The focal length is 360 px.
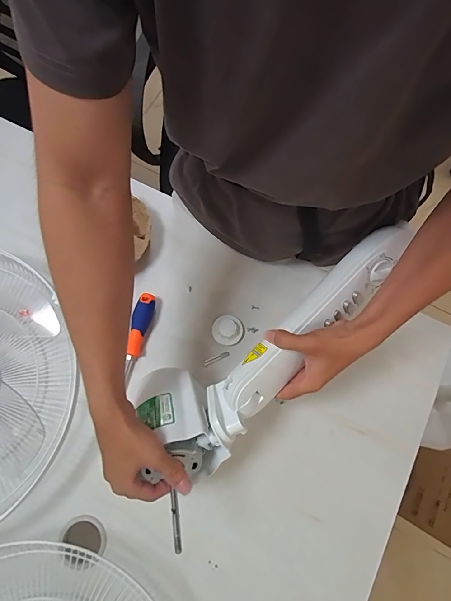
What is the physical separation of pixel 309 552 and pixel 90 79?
61.6 cm

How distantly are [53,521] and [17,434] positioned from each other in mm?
140

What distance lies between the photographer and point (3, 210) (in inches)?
54.34

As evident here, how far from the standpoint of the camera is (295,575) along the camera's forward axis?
0.504m

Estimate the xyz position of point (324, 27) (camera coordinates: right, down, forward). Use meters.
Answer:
(0.061, -0.170, 0.222)

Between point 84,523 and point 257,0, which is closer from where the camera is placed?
point 257,0

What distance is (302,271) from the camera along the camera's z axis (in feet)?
2.086

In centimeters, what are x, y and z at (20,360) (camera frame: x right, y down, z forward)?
(-33.8, 9.9, 59.0)

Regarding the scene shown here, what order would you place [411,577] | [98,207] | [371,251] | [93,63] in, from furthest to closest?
[411,577]
[371,251]
[98,207]
[93,63]

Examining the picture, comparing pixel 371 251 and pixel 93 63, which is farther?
pixel 371 251

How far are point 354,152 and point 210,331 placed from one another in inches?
15.01

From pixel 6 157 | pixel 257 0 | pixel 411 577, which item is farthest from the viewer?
pixel 6 157

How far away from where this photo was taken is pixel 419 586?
46.18 inches

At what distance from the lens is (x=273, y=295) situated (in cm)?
63.4

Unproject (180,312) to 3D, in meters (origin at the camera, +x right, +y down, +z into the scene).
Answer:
(-0.079, 0.021, 0.627)

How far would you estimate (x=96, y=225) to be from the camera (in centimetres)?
33.5

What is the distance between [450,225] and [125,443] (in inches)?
16.45

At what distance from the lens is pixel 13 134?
134.4cm

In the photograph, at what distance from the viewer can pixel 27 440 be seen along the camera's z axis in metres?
0.558

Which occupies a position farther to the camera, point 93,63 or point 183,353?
point 183,353

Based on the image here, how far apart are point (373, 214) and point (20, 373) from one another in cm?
59.3

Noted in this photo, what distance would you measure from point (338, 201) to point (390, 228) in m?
0.140

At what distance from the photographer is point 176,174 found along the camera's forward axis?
0.559 metres
